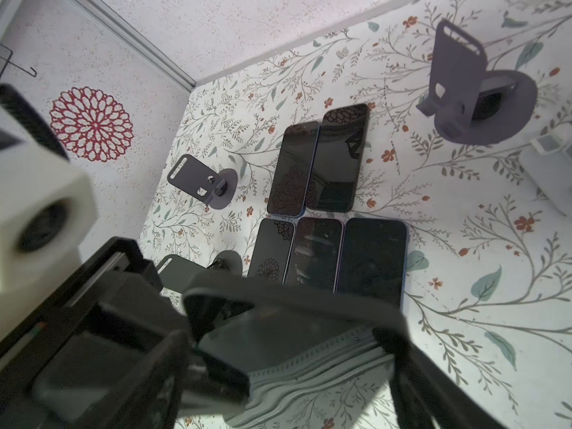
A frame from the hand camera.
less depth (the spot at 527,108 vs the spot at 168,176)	the spot at 527,108
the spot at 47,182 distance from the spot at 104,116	28.4 inches
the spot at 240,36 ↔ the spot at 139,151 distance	16.3 inches
